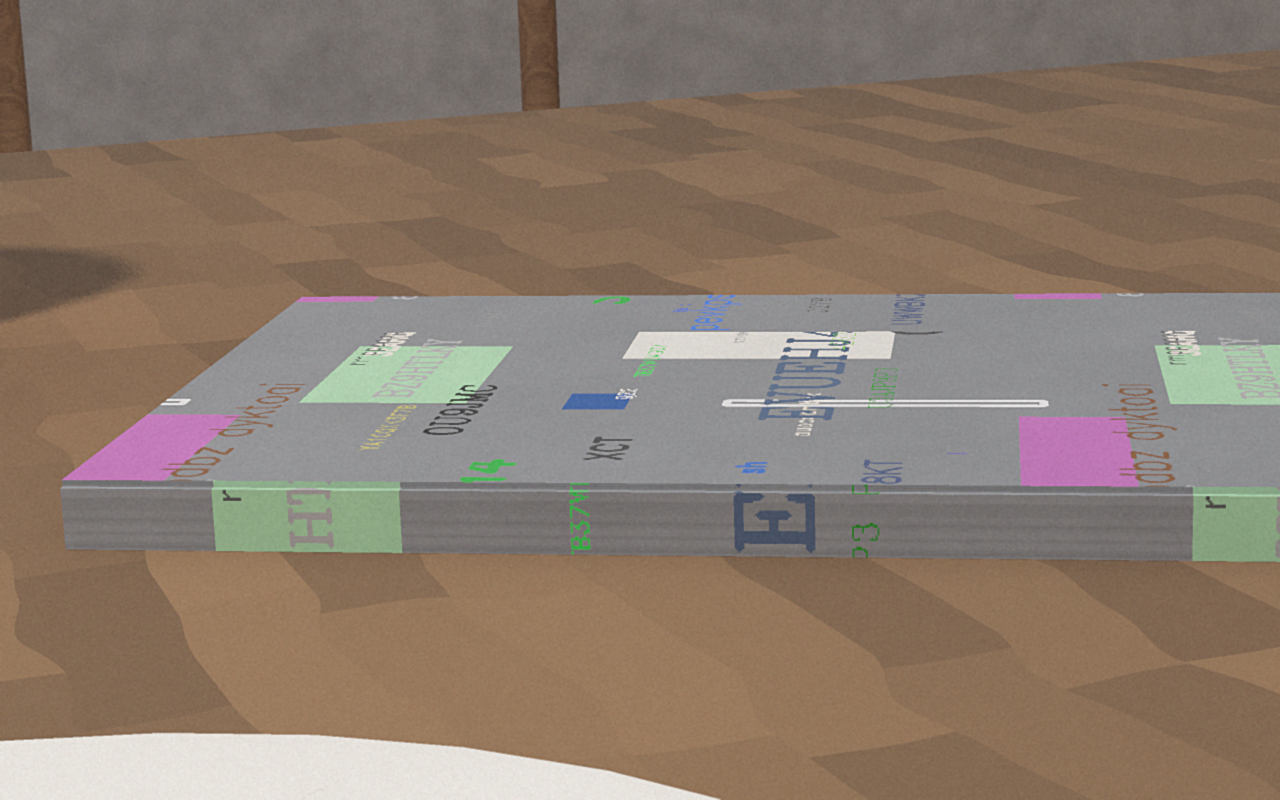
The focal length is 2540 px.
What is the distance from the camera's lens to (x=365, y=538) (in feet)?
1.167

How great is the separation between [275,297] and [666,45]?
121.41 inches

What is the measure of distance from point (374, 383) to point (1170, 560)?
13.8cm

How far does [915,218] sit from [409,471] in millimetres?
273

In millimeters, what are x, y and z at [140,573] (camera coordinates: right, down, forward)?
(-69, 24, 350)

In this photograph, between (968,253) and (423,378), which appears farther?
(968,253)

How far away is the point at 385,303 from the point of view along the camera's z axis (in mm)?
477

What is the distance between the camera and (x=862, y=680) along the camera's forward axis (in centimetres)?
30.0

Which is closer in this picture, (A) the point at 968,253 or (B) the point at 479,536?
(B) the point at 479,536

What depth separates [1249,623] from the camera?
315mm

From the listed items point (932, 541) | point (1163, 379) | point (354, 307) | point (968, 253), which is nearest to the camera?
point (932, 541)

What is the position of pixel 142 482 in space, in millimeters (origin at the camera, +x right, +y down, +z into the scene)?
(-70, 12, 359)

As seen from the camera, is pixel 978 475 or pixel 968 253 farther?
pixel 968 253

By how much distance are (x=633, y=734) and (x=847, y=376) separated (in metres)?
0.133

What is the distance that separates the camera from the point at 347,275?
560 millimetres

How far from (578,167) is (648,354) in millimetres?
284

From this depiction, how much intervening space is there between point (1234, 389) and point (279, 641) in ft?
0.516

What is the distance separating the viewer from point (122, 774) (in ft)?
0.776

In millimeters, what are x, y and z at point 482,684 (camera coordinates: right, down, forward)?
(-19, 34, 303)

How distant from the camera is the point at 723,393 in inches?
15.69

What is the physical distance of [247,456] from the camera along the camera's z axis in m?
0.370

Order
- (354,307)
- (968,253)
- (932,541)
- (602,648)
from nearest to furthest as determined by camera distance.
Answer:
(602,648), (932,541), (354,307), (968,253)

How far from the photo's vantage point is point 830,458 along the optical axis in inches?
14.12
